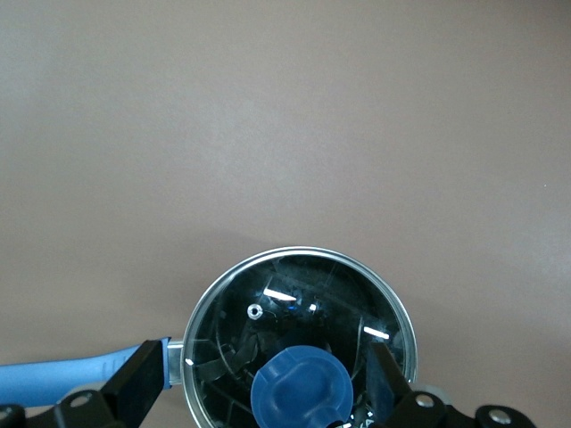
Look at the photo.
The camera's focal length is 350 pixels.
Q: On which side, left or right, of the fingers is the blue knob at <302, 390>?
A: Right
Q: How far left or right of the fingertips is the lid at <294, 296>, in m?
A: Right by 0.015 meters
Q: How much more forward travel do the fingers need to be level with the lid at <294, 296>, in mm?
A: 99 millimeters
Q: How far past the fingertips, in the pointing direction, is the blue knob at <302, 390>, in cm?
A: 4.3 centimeters
